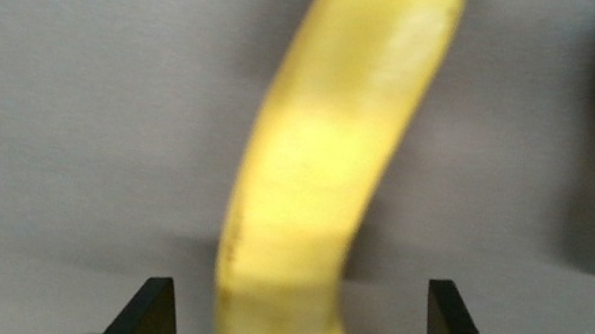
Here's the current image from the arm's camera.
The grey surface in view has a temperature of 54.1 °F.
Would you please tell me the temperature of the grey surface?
54.1 °F
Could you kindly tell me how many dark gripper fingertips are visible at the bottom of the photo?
Two fingertips
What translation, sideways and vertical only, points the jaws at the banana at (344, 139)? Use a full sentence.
The planar move that aligns the end effector with the banana at (344, 139) is 13 mm to the right and 60 mm up.
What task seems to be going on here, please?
Reaching to grasp a yellow object
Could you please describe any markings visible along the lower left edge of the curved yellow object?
There are faint brownish spots along its lower left edge.
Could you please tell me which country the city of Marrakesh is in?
Marrakesh is in Morocco.
